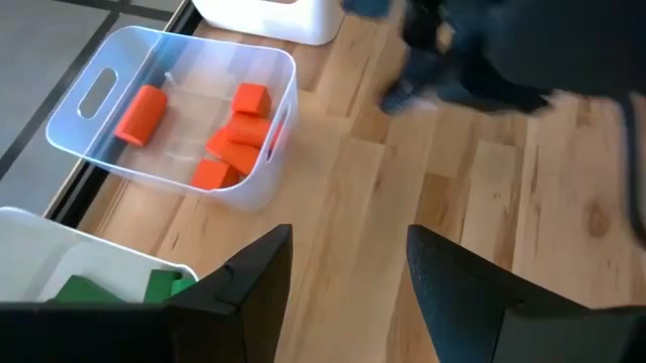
The block near x=252, y=101 — depth, in millimeters? A rough figure will do. Leave out the unit.

322

What move in the plane normal to the approach direction makes the tool tip face the block near x=252, y=101 head-on, in millimeters? A rough figure will do. Leave out the unit. Count right and up as positive.

-82, 23

